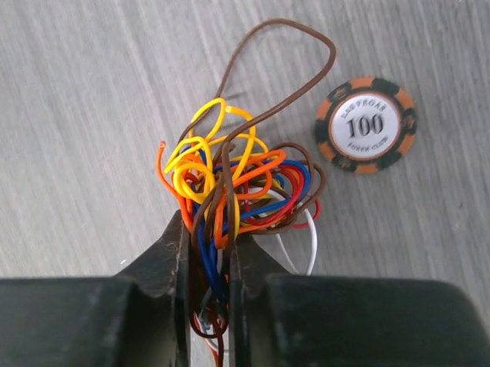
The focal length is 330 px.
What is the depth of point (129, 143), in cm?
17.8
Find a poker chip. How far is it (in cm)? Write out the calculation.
Pixel: (366, 122)
Edge pixels: (365, 77), (365, 173)
Span in pixels = 173 - 77 = 96 px
Actual span ≈ 4.0 cm
Depth = focal length * actual span / span in pixels = 330 * 4.0 / 96 = 13.8 cm
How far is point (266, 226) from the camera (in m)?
0.127
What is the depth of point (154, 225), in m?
0.184
